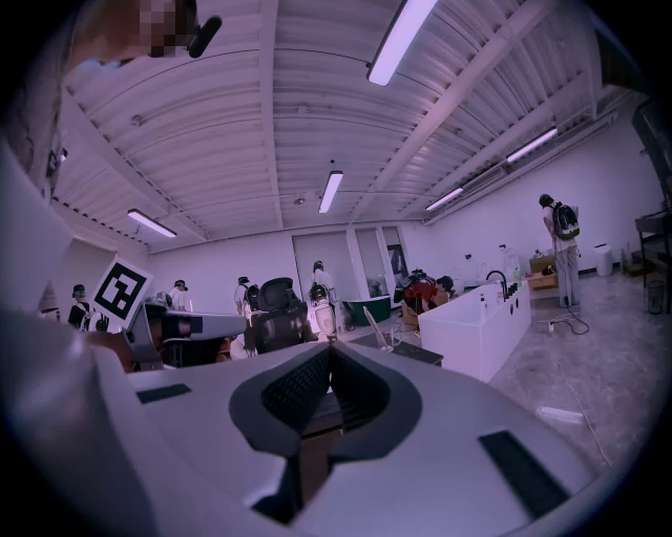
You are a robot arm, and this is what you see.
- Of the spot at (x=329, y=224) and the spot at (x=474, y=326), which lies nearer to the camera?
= spot at (x=474, y=326)
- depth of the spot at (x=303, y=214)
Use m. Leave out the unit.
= 3.79
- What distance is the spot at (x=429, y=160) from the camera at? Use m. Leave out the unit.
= 2.43
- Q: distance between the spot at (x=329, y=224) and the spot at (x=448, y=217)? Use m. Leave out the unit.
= 3.79
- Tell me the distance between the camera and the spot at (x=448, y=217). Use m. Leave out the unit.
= 4.28
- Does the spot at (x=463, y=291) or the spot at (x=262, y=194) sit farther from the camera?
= spot at (x=463, y=291)
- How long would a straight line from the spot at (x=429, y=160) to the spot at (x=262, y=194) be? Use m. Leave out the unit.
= 3.18
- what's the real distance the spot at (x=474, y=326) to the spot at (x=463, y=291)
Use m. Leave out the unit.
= 4.43
